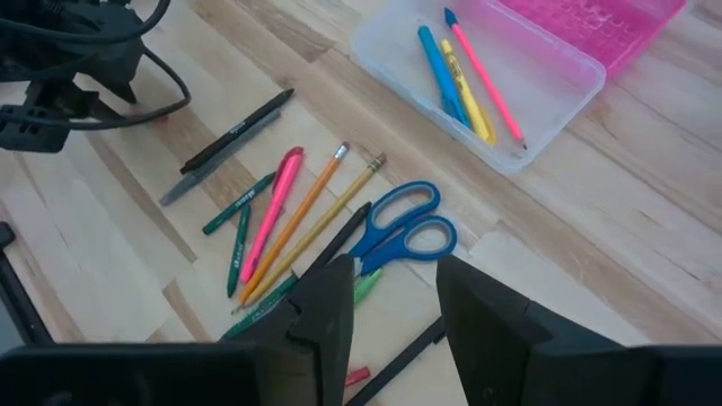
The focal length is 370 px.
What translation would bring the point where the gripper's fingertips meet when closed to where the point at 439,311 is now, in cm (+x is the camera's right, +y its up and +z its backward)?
(5.4, -7.0, -19.5)

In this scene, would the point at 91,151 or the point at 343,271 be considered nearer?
the point at 343,271

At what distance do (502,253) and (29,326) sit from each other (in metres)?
0.436

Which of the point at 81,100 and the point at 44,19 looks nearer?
the point at 44,19

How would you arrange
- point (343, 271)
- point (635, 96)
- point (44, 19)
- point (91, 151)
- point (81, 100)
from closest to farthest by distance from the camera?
point (343, 271) → point (44, 19) → point (81, 100) → point (635, 96) → point (91, 151)

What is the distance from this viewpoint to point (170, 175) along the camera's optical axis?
1.239ft

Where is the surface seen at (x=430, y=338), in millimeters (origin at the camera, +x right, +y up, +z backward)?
(56, -108, -296)

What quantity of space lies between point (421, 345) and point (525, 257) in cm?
11.6

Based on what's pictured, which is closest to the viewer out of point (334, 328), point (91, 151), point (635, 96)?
point (334, 328)

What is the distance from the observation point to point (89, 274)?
348 mm

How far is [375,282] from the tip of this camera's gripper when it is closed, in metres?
0.211

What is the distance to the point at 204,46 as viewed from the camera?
43.5cm

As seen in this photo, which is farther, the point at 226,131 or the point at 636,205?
the point at 226,131

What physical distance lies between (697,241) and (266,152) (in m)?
0.394

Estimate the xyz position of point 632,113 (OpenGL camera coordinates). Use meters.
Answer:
(0.260, 0.089, -0.348)

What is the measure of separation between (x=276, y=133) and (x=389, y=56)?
0.147 meters

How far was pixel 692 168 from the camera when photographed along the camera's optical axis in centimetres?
32.3

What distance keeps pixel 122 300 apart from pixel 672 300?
0.473m

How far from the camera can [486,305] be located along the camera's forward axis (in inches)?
2.88

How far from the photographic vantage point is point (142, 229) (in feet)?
1.178

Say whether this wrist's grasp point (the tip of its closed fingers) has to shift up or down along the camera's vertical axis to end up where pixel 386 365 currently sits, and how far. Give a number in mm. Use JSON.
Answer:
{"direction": "down", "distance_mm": 111}

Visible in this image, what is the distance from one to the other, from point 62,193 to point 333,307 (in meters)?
0.443

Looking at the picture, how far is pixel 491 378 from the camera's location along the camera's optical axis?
0.072 metres

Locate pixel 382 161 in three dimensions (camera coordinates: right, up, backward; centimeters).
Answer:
(2.1, 4.2, -35.5)

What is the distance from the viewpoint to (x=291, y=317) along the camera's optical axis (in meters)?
0.066

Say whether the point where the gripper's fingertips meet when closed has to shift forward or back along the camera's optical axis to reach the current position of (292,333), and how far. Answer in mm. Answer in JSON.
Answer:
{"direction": "back", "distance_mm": 48}

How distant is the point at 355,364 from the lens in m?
0.296
